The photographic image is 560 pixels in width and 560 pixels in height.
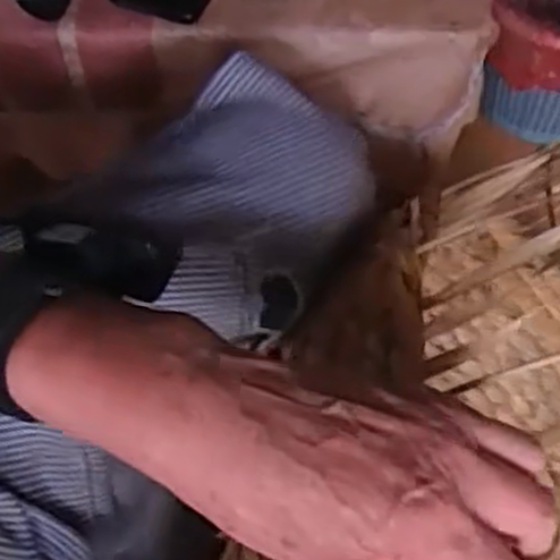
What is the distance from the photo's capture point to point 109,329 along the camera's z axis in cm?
33.9

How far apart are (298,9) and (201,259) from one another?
247 mm

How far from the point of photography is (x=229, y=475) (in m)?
0.324

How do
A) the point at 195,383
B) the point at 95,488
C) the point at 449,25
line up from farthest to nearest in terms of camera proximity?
the point at 449,25 > the point at 95,488 > the point at 195,383

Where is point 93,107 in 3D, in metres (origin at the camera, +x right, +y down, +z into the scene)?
(-0.149, -0.138, 0.704)

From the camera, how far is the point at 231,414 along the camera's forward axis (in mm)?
326

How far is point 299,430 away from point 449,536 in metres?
0.064

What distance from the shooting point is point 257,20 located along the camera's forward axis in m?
0.635

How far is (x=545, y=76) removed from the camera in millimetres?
933

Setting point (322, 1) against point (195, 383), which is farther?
point (322, 1)

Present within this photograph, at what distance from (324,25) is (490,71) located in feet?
1.267

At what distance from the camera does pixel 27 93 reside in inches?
27.47

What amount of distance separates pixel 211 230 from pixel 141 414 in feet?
0.588

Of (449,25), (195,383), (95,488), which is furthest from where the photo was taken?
(449,25)

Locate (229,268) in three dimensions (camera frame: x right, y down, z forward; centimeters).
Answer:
(-2.8, -0.7, 49.3)

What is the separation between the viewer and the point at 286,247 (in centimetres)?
50.5

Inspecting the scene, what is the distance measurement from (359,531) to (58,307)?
139 millimetres

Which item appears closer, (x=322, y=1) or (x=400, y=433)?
(x=400, y=433)

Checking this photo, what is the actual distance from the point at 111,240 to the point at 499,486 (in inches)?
7.21

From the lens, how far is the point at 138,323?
34.6cm

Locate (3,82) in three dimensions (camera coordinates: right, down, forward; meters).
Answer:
(-0.216, -0.155, 0.686)

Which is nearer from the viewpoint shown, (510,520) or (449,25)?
(510,520)

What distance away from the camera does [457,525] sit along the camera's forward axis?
32.4 centimetres
